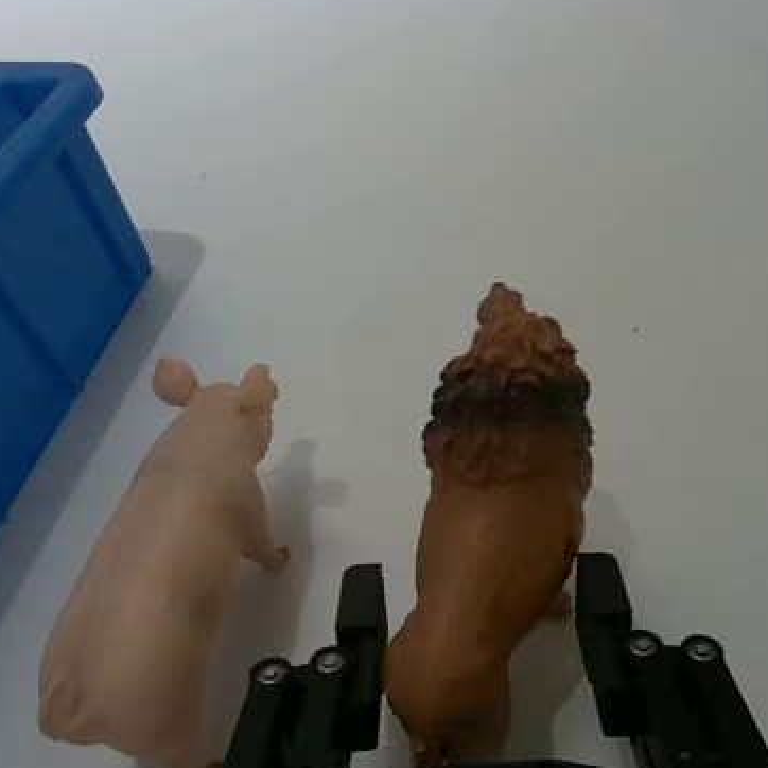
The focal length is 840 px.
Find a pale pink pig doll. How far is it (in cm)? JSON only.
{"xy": [132, 639], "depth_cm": 15.1}
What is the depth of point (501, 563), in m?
0.151
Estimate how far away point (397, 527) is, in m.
0.215
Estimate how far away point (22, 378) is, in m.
0.233
